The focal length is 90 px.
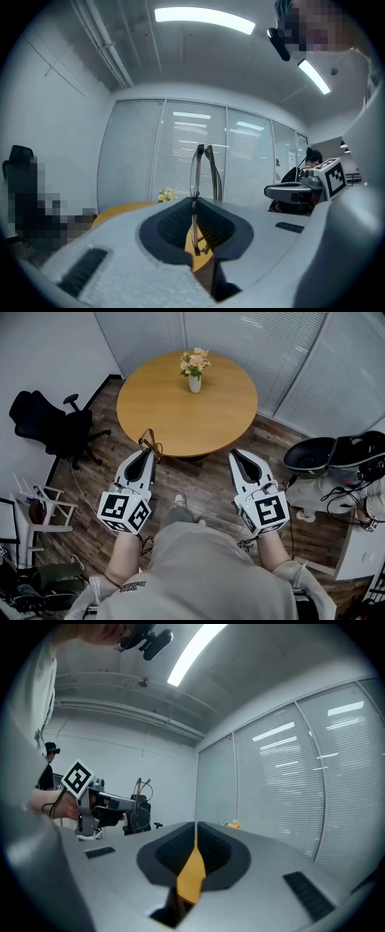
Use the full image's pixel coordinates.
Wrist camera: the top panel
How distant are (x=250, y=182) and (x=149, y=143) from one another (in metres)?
1.750

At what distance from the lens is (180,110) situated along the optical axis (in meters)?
1.429

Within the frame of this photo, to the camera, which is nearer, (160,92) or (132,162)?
(132,162)

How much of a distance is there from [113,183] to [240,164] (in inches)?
83.51

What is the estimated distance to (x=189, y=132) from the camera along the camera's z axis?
1381 millimetres

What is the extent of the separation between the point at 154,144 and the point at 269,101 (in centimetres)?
264.6

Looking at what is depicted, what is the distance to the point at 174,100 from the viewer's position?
4.692 ft

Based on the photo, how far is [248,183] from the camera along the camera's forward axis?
1327mm

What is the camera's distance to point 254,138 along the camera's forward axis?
1.448m

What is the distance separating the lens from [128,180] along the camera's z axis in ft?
4.001

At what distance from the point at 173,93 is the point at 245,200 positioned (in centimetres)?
224.4

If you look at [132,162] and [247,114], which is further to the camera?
[247,114]

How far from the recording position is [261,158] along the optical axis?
140.6 cm

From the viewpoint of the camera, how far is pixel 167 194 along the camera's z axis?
63.2cm

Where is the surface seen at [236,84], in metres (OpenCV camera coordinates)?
(0.957, -1.527, 1.583)

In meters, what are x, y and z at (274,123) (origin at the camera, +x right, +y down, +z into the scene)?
(1.776, -0.654, 1.527)

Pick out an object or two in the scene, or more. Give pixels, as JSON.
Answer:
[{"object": "glasses", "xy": [195, 174]}]
